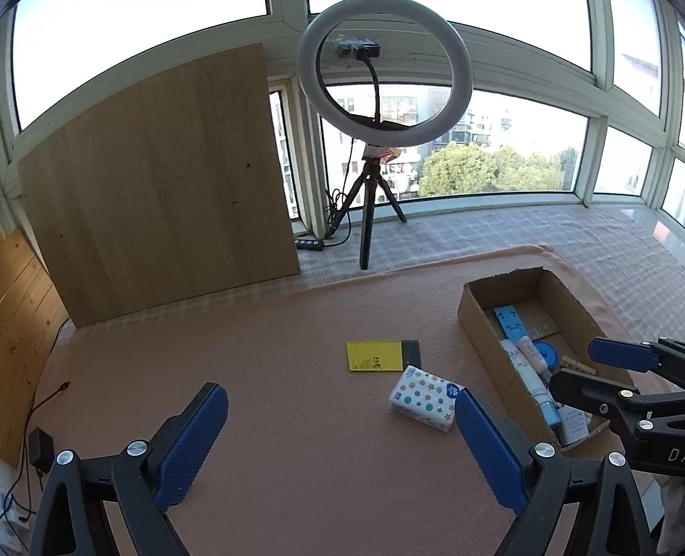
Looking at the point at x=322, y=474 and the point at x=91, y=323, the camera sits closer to the point at x=322, y=474.
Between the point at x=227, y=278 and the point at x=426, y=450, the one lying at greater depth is the point at x=227, y=278.
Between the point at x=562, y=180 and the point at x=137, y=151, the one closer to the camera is the point at x=137, y=151.
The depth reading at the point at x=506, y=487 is 2.3 inches.
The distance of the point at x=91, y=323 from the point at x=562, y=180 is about 53.8 inches.
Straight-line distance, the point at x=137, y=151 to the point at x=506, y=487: 22.1 inches.
